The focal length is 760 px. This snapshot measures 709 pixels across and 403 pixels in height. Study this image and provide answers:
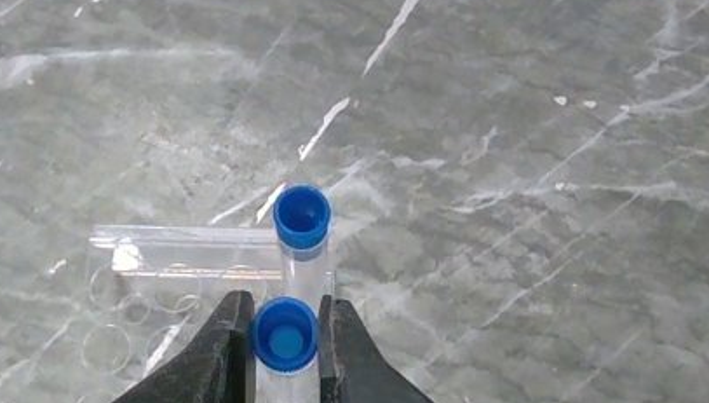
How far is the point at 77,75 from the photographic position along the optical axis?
0.940ft

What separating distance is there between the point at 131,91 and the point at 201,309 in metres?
0.091

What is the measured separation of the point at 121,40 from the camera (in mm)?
293

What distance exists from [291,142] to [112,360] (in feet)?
0.325

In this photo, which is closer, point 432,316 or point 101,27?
point 432,316

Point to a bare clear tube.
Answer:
(182, 250)

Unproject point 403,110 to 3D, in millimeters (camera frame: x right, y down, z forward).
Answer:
(18, -34, 285)

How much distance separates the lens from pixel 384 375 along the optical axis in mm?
103

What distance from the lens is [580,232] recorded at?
0.882 feet

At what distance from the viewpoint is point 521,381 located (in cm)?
24.8

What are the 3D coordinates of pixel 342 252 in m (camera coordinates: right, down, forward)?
(-0.005, 0.018, 0.263)

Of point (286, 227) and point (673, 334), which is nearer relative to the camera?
point (286, 227)

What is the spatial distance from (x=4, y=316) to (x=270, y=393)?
9.5 centimetres

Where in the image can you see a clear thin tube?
(284, 335)

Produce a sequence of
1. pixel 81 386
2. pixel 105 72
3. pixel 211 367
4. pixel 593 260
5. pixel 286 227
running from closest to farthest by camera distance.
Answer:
1. pixel 211 367
2. pixel 286 227
3. pixel 81 386
4. pixel 593 260
5. pixel 105 72

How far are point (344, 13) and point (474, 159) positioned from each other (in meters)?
0.079

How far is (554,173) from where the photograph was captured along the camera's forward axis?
0.277 m

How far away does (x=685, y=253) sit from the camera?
0.876ft

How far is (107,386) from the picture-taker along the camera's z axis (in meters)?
0.242
